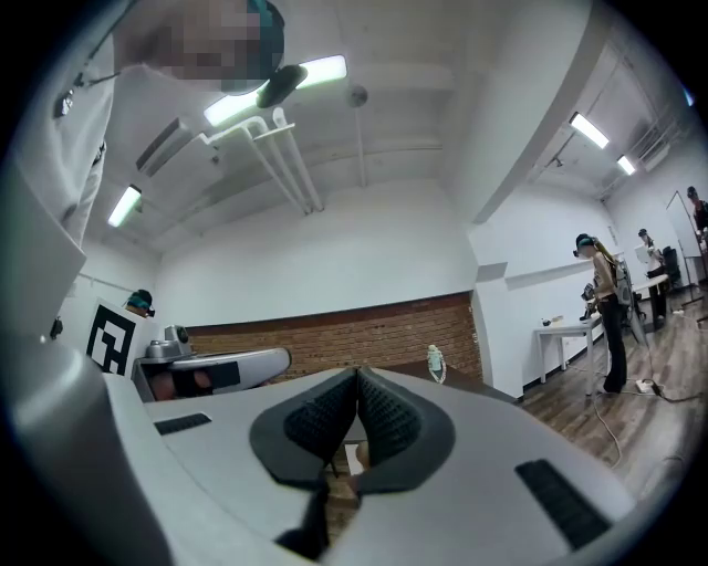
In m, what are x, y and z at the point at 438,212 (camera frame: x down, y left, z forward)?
(-0.968, -1.114, 2.022)

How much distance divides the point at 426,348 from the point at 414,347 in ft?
0.477

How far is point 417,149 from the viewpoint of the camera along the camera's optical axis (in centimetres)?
176.7

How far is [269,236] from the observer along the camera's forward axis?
87.29 inches

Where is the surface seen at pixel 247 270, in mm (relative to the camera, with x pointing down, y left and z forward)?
(-196, 1550, 2116)

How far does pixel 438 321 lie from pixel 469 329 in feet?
1.384

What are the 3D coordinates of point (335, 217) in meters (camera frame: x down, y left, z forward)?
(-0.912, 0.281, 2.165)

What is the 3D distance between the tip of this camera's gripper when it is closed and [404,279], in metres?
1.839

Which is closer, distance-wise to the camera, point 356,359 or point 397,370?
point 397,370

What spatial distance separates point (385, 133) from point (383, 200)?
88.3 cm

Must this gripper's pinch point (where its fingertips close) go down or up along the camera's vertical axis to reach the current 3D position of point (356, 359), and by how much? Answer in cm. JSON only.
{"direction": "down", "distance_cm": 82.4}

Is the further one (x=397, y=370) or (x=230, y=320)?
(x=230, y=320)

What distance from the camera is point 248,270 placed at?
6.932 feet

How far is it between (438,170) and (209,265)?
154.24 inches

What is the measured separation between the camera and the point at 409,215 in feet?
6.747

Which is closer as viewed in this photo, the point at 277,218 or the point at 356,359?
the point at 356,359

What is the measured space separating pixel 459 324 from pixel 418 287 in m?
0.694

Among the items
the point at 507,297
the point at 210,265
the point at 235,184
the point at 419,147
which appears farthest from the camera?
the point at 210,265

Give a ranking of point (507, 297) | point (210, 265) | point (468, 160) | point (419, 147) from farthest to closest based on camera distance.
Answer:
1. point (210, 265)
2. point (419, 147)
3. point (507, 297)
4. point (468, 160)

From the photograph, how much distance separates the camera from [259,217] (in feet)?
7.682

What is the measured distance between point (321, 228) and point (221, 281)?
1.726m

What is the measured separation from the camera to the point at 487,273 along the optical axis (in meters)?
1.615

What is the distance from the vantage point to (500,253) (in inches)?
61.26

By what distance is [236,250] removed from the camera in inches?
87.92

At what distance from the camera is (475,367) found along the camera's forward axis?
1630 mm

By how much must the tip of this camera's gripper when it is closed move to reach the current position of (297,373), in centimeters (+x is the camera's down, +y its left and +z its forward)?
(104.9, 72.6, 174.4)

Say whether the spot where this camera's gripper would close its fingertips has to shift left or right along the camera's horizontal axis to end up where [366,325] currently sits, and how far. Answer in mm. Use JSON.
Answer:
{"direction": "right", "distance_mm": 128}
